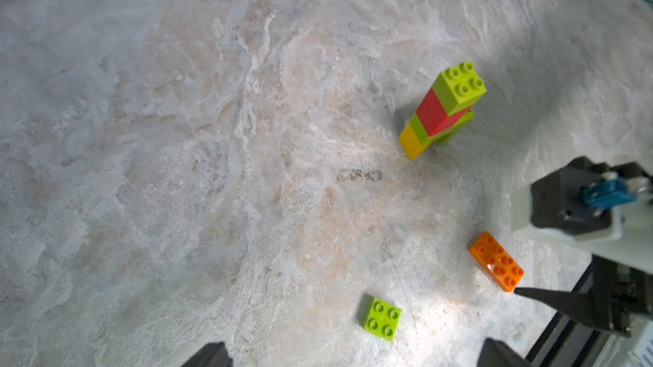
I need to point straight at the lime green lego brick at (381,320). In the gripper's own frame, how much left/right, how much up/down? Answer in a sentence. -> It's 31 mm to the right and 138 mm down in the gripper's frame.
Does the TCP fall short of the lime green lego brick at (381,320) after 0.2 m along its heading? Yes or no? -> No
